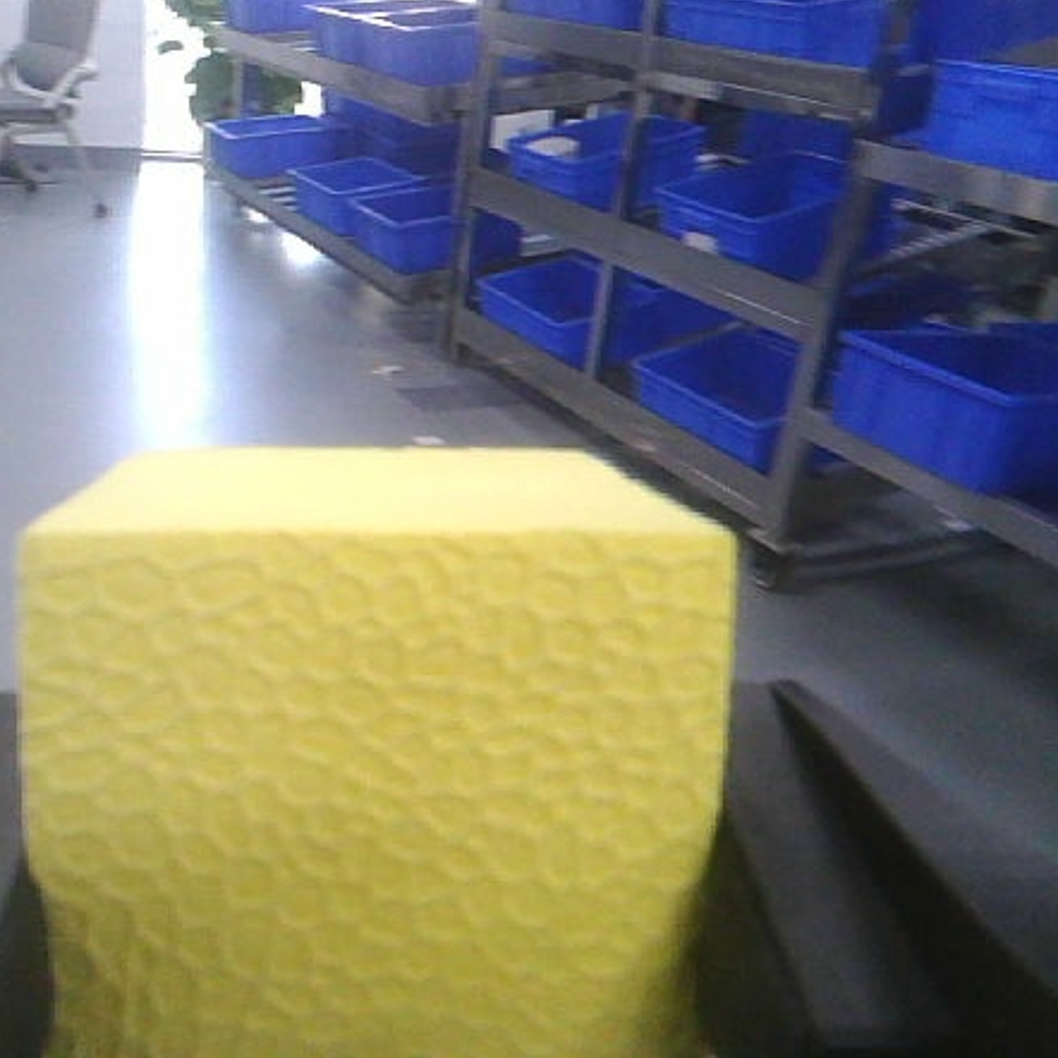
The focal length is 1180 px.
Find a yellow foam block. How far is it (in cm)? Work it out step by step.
Pixel: (374, 748)
Opposite edges: (22, 752), (726, 752)
Apparent size = 726 − 22 = 704 px
True size ≈ 5.1 cm
Distance from the camera = focal length × true size ÷ apparent size = 1180 × 5.1 ÷ 704 = 8.5 cm
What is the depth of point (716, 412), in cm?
258.5
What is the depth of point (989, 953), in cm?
7.2
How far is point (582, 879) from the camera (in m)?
0.09
